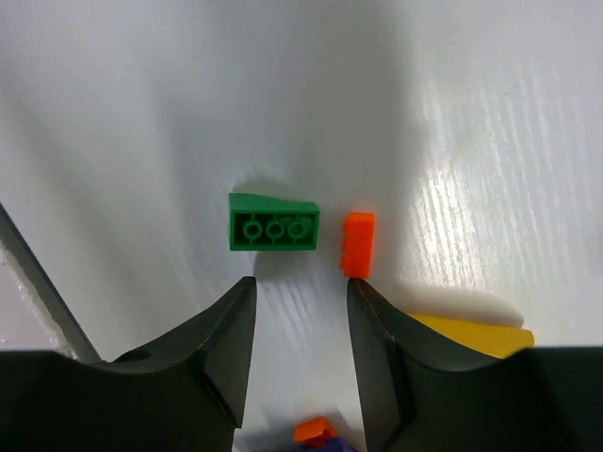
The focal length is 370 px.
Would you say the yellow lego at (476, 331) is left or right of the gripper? Right.
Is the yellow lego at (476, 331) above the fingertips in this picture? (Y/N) N.
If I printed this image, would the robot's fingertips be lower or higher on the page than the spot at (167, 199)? Lower.
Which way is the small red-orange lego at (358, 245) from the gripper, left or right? Right.
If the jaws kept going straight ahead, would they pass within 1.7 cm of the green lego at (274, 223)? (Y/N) N.
